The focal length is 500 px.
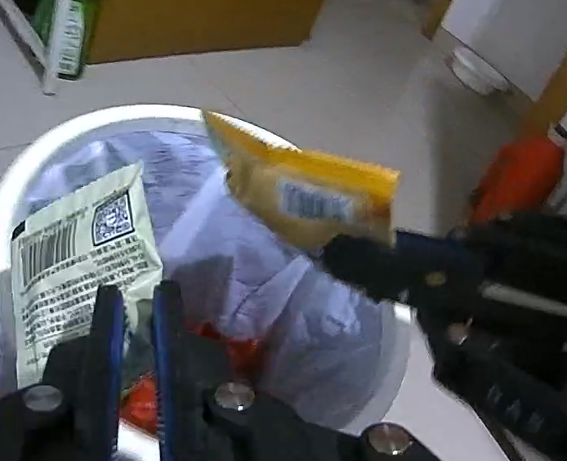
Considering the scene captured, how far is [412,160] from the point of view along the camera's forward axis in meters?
1.318

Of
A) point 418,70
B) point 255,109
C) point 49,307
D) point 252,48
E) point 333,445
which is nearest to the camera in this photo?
point 333,445

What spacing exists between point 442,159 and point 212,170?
3.897 feet

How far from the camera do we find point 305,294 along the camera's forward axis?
1.174 ft

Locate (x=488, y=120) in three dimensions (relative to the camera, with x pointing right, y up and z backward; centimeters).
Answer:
(83.4, 39.3, -184.6)

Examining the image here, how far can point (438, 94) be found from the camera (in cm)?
178.3

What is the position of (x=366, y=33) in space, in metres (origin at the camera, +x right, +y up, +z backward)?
(0.373, 0.778, -1.929)

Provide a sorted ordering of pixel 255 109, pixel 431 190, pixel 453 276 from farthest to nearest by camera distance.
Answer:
pixel 431 190, pixel 255 109, pixel 453 276

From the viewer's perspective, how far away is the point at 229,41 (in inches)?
49.69

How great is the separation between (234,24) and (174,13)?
21.5 centimetres

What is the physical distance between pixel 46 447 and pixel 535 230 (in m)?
0.184

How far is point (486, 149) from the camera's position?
1.619 metres

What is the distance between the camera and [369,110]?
1412 millimetres

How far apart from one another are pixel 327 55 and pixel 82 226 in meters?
1.553

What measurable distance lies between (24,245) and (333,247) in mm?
110

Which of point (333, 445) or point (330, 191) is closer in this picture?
point (333, 445)

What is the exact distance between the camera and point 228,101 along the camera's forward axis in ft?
3.704

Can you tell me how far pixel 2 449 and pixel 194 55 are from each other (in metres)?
1.262

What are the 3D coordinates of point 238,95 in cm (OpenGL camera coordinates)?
(-10.1, 32.1, -116.6)

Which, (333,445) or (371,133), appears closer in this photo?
(333,445)

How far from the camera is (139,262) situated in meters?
0.135

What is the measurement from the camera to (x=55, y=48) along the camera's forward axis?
0.819 meters

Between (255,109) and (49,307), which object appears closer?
(49,307)
